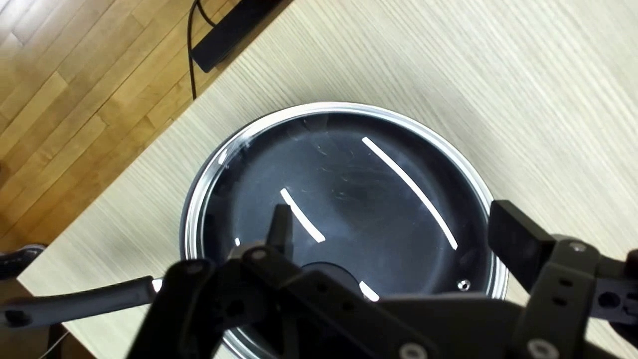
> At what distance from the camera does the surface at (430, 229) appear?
0.341 metres.
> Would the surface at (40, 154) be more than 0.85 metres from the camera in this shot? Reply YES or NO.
YES
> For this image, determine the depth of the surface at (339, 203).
I'd say 0.350 metres.
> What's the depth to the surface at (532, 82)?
The depth is 0.322 metres.
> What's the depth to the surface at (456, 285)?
The depth is 0.339 metres.
